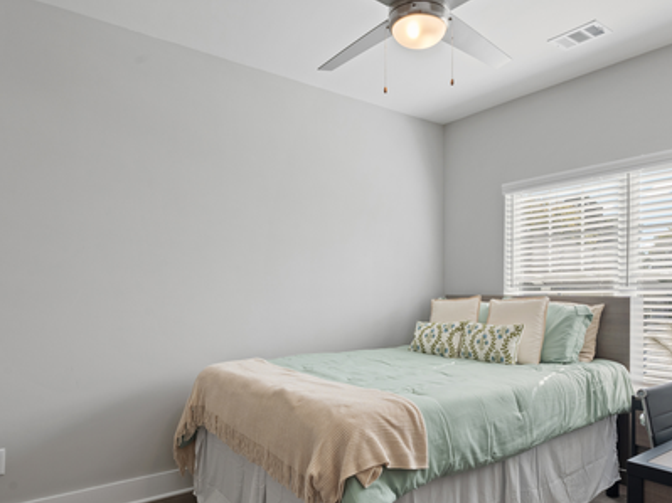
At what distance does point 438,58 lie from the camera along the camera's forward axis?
343 centimetres

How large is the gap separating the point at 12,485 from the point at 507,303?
303 centimetres

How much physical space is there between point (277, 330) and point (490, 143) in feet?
7.74

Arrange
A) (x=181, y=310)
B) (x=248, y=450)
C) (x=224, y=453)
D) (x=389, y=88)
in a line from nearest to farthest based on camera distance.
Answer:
(x=248, y=450) → (x=224, y=453) → (x=181, y=310) → (x=389, y=88)

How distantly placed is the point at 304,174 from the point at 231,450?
2063 mm

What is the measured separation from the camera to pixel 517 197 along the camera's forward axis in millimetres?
4185

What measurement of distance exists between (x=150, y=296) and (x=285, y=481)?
168cm

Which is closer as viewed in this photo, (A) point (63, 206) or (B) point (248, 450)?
(B) point (248, 450)

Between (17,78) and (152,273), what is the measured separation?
3.95ft

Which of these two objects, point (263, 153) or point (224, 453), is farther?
point (263, 153)

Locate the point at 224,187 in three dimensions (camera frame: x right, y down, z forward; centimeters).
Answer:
(-72, -41, 355)

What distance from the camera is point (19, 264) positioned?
2874 mm

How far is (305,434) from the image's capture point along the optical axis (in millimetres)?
1879

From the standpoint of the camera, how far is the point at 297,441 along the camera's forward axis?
1.91 meters

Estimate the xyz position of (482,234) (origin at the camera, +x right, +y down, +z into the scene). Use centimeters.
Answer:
(127, -14, 442)

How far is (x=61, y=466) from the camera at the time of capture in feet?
9.49

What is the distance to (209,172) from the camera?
3496mm

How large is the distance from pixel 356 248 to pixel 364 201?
1.29 ft

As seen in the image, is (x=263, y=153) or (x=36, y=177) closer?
(x=36, y=177)

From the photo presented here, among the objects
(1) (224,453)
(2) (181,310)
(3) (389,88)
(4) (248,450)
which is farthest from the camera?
(3) (389,88)

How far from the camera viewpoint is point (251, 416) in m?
2.27

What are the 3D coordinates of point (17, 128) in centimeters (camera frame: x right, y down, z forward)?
(-164, -63, 293)

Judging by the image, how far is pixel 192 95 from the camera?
3.47 meters
